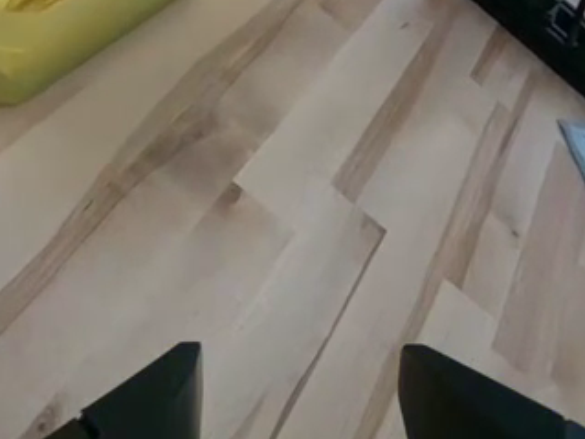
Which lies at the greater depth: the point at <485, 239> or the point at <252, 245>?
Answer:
the point at <485, 239>
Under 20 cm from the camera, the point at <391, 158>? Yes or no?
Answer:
no
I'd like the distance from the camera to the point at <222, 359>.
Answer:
26.3 cm
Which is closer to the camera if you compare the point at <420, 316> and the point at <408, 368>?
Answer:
the point at <408, 368>
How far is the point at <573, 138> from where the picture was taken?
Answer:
48.8 cm
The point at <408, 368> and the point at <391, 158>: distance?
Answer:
29.0 cm
